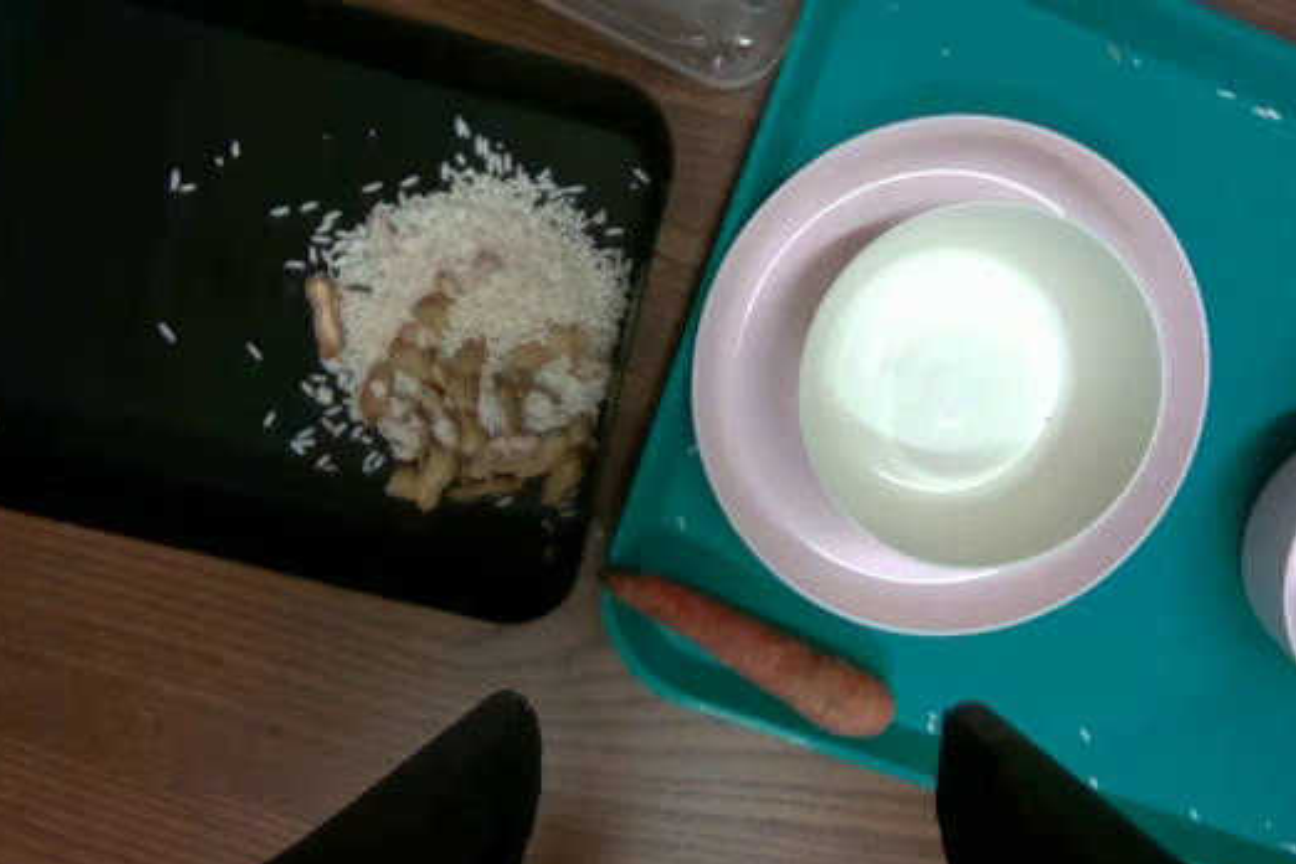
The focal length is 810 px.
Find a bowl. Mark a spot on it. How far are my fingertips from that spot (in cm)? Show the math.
Where the fingertips would meet: at (734, 734), depth ≈ 9.5 cm
Bowl: at (984, 361), depth ≈ 30.0 cm
Ahead = object depth - fingertip depth = 30.0 - 9.5 = 20.5 cm
Right of the fingertips ≈ 9.1 cm
Down from the fingertips ≈ -6.6 cm
Distance = √(ahead² + right² + down²) = √(20.5² + 9.1² + (-6.6)²) = 23.4 cm
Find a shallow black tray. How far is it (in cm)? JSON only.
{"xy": [108, 435], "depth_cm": 30.4}
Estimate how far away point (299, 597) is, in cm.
31.9
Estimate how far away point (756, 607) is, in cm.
32.0
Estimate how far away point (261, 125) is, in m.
0.287
